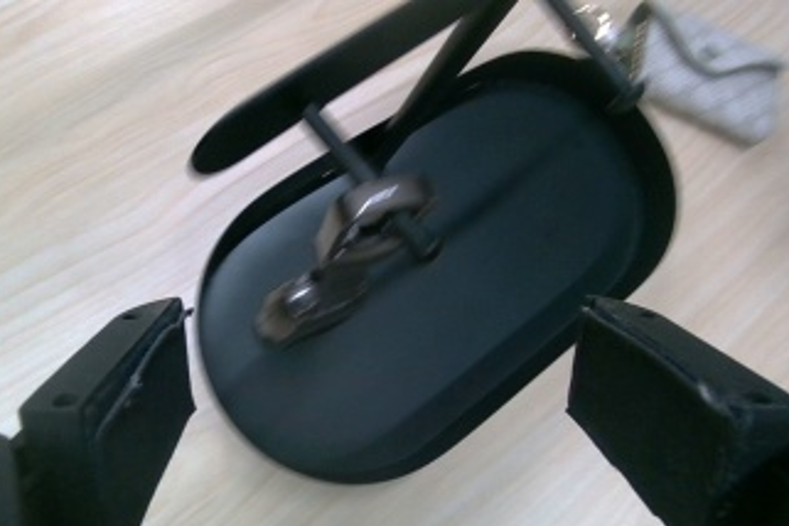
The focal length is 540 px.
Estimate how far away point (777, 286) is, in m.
0.345
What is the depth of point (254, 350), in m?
0.271
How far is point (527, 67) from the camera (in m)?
0.321
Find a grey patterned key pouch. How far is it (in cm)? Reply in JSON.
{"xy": [706, 74], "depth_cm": 33.7}
